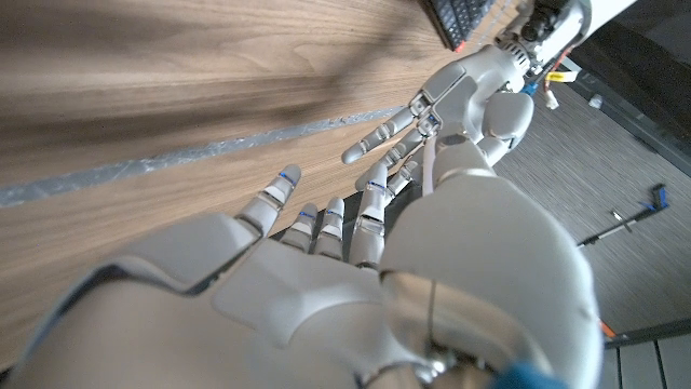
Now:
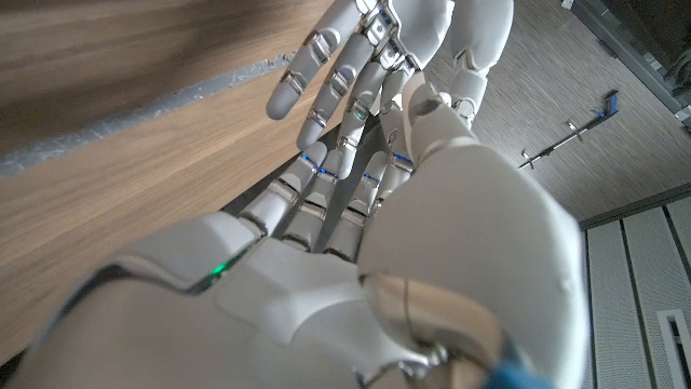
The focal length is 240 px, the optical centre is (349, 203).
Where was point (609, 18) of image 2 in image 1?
[645, 121]
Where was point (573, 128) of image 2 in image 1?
[619, 218]
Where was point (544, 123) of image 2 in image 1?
[585, 210]
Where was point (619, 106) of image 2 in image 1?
[669, 200]
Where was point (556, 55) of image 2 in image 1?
[590, 147]
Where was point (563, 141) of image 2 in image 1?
[608, 230]
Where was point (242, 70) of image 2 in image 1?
[310, 125]
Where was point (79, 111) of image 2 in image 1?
[209, 134]
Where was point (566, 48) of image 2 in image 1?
[599, 141]
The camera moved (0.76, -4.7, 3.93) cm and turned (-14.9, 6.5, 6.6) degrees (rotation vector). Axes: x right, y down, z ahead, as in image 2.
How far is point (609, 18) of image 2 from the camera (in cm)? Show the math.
Same point in image 1: (645, 121)
Lens distortion: small, but non-square pixels can throw off triangulation
Depth by eye: about 116.8 cm
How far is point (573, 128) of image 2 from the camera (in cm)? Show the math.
Same point in image 1: (619, 218)
Lens distortion: small
Corrected for the turn = (619, 218) rotated by (14.9, -6.5, -6.6) degrees = (568, 129)
Shift in x = 568 - 573 = -5 px, too small to triangulate
Depth by eye: about 142.9 cm
